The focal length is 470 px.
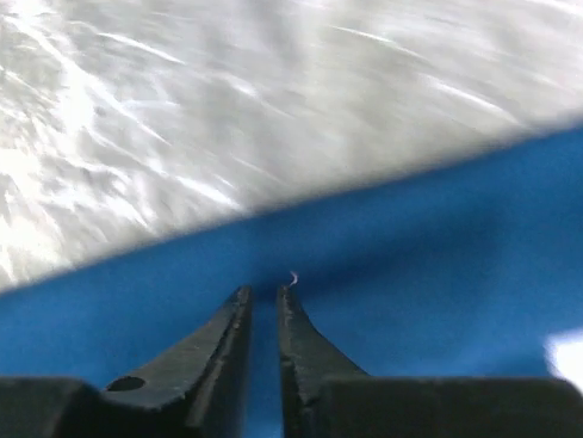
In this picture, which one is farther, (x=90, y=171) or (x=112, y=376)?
(x=112, y=376)

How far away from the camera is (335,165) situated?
0.490 feet

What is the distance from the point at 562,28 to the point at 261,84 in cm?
8.3

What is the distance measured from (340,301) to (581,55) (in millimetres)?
102

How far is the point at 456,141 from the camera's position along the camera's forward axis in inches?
5.69

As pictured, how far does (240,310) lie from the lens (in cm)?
12.1

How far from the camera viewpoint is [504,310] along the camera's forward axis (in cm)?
16.0

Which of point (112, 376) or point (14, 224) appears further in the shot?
point (112, 376)

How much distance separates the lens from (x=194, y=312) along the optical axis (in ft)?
0.566

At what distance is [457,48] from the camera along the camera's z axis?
0.433 ft

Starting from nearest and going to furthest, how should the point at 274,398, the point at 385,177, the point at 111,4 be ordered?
the point at 111,4 → the point at 385,177 → the point at 274,398

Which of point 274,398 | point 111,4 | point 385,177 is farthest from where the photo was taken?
point 274,398

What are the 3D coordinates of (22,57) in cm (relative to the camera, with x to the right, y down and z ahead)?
(-7.9, -4.7, 13.7)

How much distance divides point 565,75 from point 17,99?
0.162 m

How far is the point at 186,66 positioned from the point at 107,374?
0.416ft

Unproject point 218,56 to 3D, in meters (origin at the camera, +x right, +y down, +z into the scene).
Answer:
(-0.021, -0.046, 0.135)

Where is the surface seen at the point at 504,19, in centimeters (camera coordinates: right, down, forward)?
(5.7, -5.3, 12.8)

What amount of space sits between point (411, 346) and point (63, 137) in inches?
5.40

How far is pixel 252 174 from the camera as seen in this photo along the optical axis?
15.2 cm

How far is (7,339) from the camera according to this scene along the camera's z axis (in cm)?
17.8

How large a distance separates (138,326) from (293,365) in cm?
11.2

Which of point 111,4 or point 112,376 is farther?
point 112,376

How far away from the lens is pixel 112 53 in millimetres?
136
